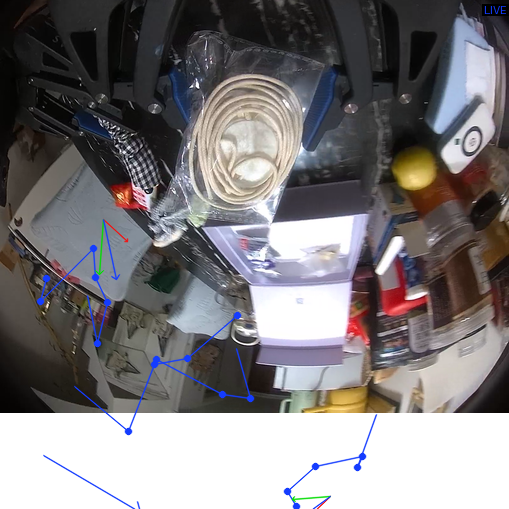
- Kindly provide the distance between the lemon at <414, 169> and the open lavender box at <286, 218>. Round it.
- My estimate is 17 centimeters.
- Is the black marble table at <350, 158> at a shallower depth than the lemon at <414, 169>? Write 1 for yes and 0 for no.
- 0
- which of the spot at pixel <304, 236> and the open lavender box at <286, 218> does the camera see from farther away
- I think the spot at pixel <304, 236>.
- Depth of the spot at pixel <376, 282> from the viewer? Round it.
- The camera is 36 centimeters from the spot at pixel <376, 282>.
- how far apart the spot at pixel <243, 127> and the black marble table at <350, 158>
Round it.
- 17 centimeters
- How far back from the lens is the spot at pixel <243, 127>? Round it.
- Maybe 10 centimeters.
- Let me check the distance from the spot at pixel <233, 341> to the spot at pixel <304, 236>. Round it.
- About 340 centimeters, straight-line.
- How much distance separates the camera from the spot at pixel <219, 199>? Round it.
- About 13 centimeters from the camera.
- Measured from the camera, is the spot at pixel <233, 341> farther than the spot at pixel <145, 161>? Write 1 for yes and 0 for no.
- 1
